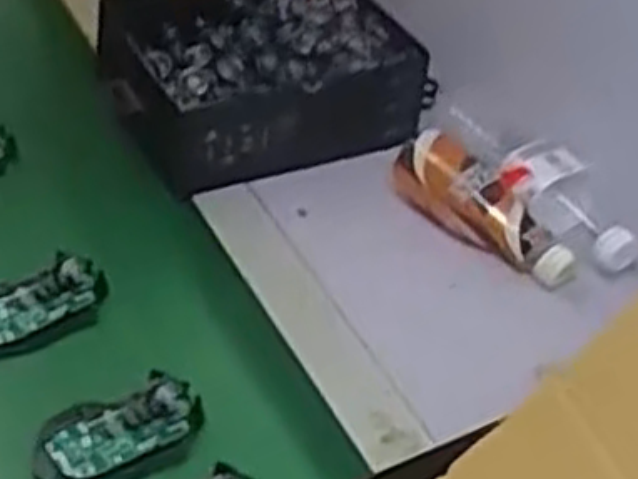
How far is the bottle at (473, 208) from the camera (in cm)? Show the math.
Edge pixels: (403, 146), (564, 283)
True size: about 16.8 cm
Size in pixels = sqrt((564 - 403)^2 + (283 - 146)^2) = 211 px
Focal length: about 1190 px
Distance = focal length * true size / size in pixels = 1190 * 16.8 / 211 = 94.7 cm
